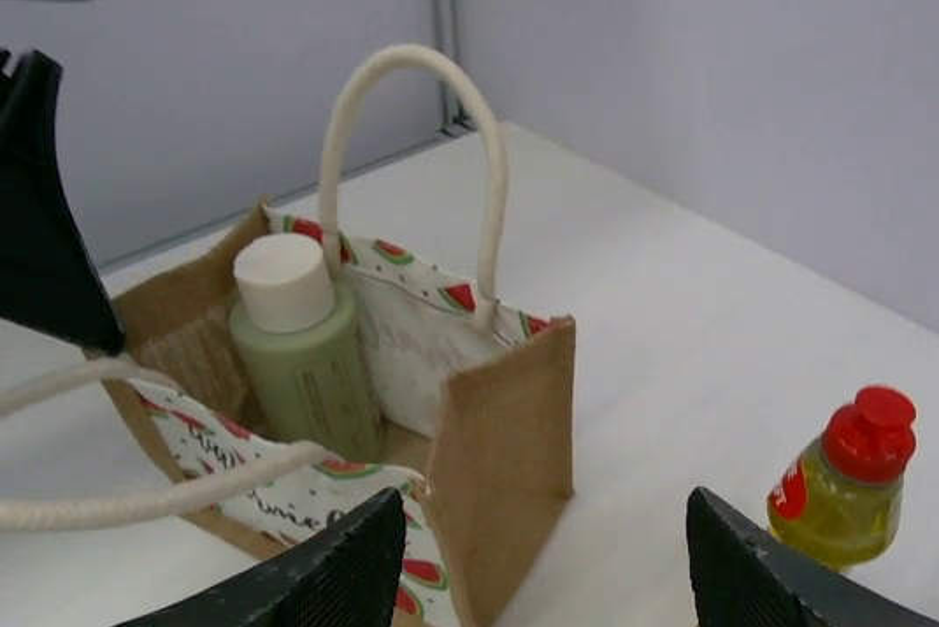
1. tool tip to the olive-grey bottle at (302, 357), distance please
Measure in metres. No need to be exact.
0.27 metres
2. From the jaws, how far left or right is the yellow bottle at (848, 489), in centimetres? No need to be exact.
right by 11 centimetres
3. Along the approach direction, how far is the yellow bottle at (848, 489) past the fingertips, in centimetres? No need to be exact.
6 centimetres
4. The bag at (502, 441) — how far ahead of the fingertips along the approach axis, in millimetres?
135 millimetres
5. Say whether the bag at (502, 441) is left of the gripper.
yes
